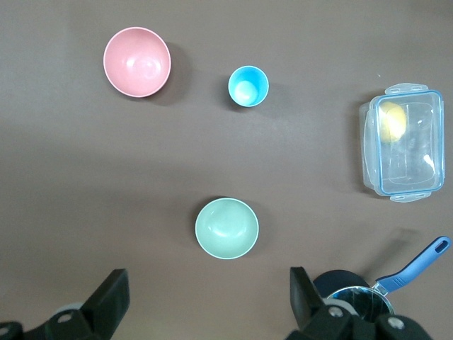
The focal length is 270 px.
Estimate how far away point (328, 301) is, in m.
0.55
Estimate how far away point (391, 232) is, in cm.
62.6
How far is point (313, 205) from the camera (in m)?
0.62
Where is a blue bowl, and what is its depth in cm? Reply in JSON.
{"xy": [249, 83], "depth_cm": 58.6}
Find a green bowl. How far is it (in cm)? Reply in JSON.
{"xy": [227, 229], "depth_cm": 62.8}
